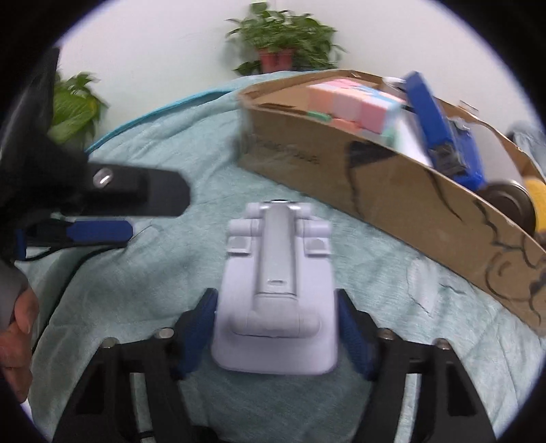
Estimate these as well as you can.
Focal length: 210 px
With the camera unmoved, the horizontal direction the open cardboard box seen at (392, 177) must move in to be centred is left.
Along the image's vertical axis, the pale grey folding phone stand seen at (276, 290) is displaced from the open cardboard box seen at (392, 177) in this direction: down.
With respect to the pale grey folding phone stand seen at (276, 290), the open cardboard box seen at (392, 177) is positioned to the right in the frame.
